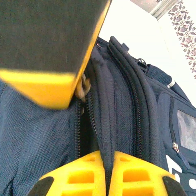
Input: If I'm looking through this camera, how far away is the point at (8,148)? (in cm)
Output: Looks like 9.7 centimeters.
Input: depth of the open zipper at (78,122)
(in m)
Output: About 0.107 meters from the camera.
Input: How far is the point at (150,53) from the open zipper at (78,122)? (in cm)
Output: That's roughly 47.8 centimeters.
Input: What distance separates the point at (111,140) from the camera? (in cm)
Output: About 8.9 centimeters.
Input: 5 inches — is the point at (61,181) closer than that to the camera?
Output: Yes.
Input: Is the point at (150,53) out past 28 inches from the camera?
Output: No.
